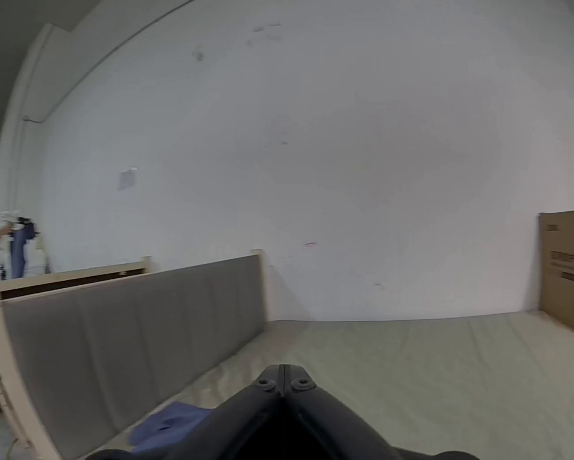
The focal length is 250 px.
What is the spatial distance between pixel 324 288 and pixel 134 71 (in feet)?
7.990

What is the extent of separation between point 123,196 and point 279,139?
1.316 m

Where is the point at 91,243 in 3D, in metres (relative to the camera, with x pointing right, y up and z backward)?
(-1.804, -0.076, -1.878)

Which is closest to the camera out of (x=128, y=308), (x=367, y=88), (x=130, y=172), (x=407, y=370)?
(x=128, y=308)

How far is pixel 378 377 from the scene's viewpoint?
60.8 centimetres

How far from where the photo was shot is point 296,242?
1273 mm

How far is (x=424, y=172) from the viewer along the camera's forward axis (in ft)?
3.536

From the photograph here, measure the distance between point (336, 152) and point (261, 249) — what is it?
63.4cm

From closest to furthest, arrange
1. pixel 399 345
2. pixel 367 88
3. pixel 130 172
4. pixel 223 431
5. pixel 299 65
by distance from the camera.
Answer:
1. pixel 223 431
2. pixel 399 345
3. pixel 367 88
4. pixel 299 65
5. pixel 130 172

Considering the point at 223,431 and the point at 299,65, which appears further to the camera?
the point at 299,65

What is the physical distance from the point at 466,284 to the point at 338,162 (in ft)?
2.857

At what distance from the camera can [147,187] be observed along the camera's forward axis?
1621 mm

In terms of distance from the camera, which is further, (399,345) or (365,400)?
(399,345)

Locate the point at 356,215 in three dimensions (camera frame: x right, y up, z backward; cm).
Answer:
(33.5, 7.3, -118.2)

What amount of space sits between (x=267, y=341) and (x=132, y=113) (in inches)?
80.27

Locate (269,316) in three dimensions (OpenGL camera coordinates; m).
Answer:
(-0.096, -0.457, -1.285)

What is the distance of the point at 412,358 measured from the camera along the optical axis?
68.6 cm

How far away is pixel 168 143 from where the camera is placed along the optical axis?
156.6cm

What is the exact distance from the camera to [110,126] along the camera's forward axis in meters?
1.827

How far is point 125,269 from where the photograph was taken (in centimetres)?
134.8

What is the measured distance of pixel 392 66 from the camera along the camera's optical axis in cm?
111.5

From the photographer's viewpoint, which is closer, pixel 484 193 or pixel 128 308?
pixel 128 308

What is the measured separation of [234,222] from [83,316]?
102.9 centimetres
